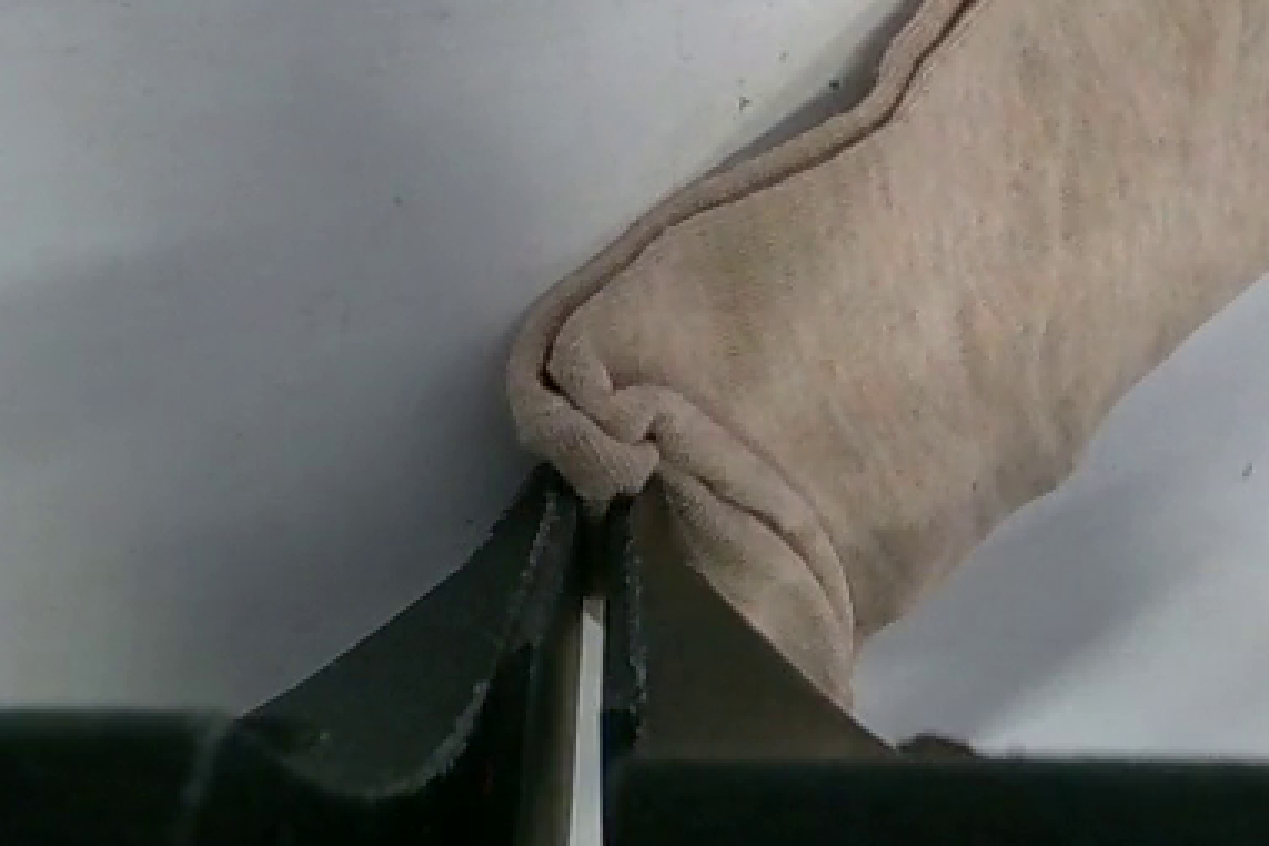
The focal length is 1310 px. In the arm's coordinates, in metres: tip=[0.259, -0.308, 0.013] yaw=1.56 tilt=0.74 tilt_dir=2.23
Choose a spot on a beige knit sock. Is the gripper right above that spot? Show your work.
Beige knit sock: pixel (860, 341)
Where the gripper would land: (579, 479)
Gap right in the picture ≈ 0.037 m
Gap up in the picture ≈ 0.010 m
Picture right, in the arm's axes = (cos(yaw), sin(yaw)) = (cos(1.56), sin(1.56)) = (0.011, 1.000)
Picture up, in the arm's axes = (-sin(yaw), cos(yaw)) = (-1.000, 0.011)
Move = gap right × picture right + gap up × picture up = 0.037 × (0.011, 1.000) + 0.010 × (-1.000, 0.011) = (-0.010, 0.037) m
Target = tip + move = (0.259, -0.308) + (-0.010, 0.037) = (0.249, -0.271) m
Distance to move = √((-0.010)² + 0.037²) = 0.038 m
Lined up (within 0.02 m)? 0.038 ≥ 0.02, so no
